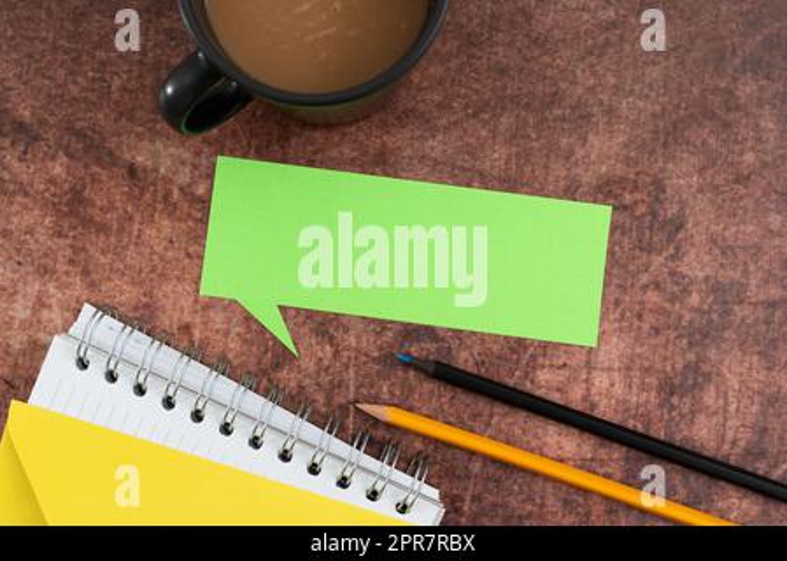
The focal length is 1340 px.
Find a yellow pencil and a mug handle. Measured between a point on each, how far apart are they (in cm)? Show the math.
Yellow pencil: pixel (538, 463), depth ≈ 33.9 cm
Mug handle: pixel (198, 97), depth ≈ 30.6 cm
Offset across the image ≈ 12.0 cm
Depth offset = 33.9 - 30.6 = 3.3 cm
Total distance = √(offset across the image² + depth offset²) = √(12.0² + 3.3²) = 12.4 cm
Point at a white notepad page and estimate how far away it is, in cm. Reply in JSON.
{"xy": [205, 432], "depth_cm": 33.7}
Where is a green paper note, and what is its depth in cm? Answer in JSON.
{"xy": [405, 253], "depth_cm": 34.6}
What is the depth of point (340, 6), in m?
0.312
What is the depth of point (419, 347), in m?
0.345
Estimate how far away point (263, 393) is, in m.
0.344
